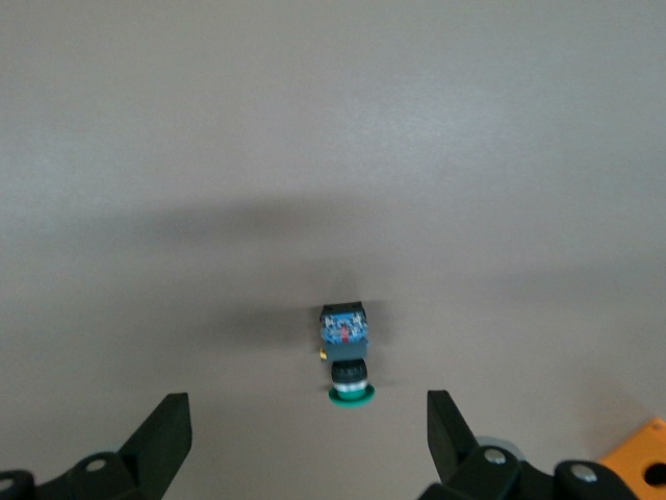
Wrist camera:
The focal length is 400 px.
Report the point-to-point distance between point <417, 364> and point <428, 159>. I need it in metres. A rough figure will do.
0.17
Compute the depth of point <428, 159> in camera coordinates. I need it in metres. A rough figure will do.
0.30
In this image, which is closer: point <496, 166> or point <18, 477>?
point <18, 477>
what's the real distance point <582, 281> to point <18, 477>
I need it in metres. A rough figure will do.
0.35
